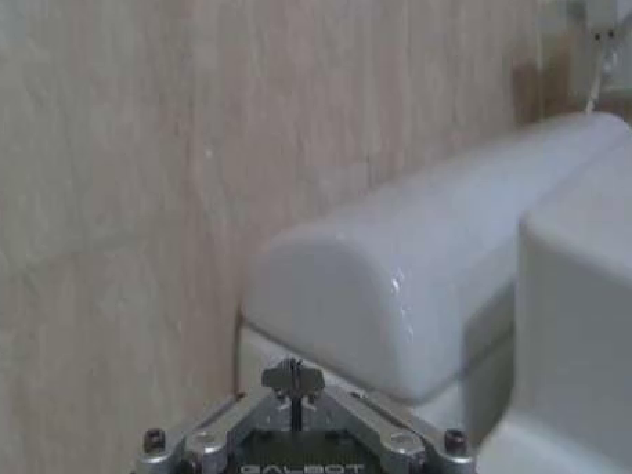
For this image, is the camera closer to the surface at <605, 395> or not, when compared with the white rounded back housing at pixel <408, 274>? yes
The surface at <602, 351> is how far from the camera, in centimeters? Looks like 21.7 cm.
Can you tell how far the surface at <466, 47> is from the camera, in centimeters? Roughly 58.2 cm.
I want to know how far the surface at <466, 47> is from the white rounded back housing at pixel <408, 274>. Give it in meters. Around 0.381 m, point to point.
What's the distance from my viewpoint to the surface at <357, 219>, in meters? Somewhere near 0.317 m.
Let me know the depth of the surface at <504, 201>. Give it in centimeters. 37.1 cm, roughly.
